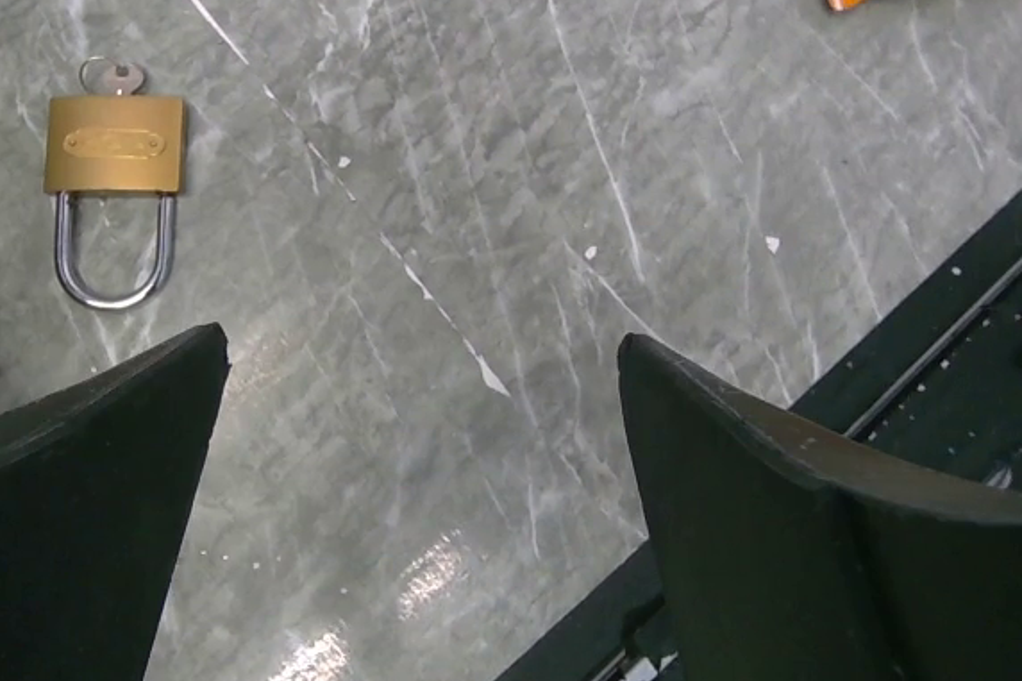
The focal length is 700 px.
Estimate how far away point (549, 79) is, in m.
0.398
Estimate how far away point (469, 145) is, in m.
0.387
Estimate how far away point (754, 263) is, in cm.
39.2
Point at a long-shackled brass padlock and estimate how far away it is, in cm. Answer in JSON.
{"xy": [115, 142], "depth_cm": 35.2}
